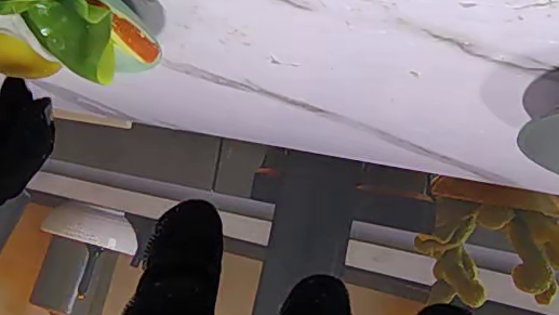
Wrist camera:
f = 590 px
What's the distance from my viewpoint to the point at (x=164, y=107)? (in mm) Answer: Approx. 587 mm.
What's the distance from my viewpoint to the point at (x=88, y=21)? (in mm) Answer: Approx. 273 mm.
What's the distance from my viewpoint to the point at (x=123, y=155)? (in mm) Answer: Approx. 726 mm.
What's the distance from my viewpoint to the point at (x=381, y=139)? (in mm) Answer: Approx. 471 mm.
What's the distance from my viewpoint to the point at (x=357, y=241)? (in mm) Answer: Approx. 581 mm.
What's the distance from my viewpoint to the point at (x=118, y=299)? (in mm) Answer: Approx. 687 mm.
